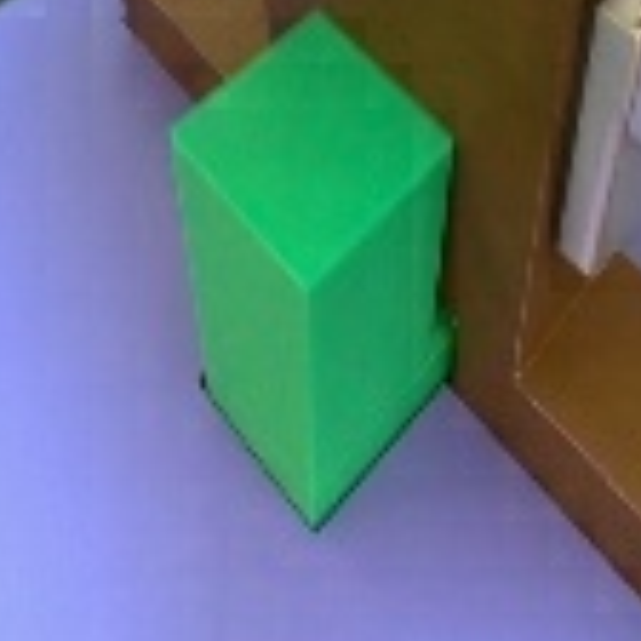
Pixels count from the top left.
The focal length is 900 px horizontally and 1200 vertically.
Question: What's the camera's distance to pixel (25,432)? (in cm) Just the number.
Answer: 17.2

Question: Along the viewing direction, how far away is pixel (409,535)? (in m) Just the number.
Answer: 0.162

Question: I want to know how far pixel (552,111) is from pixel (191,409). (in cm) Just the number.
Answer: 9.0

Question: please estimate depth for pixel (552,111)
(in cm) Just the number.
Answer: 10.9

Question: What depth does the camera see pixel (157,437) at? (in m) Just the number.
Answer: 0.171

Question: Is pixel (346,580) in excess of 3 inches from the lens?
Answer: Yes

